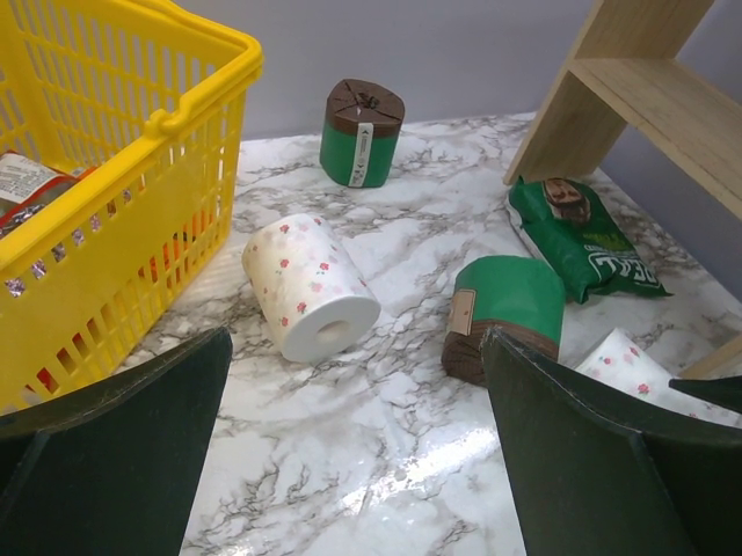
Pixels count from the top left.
- To make 'the green roll at [364, 115] is ___ the camera than the white paper towel roll at [318, 304]' false, which would you put in the blank, farther from or closer to?
= closer to
- Which side of the image, left or right, is farther from the yellow basket at [124, 87]?
= right
- Flicking between left and right images of a stereo camera here, which would appear to jump less: the green roll at [364, 115] or the white paper towel roll at [318, 304]?
= the green roll
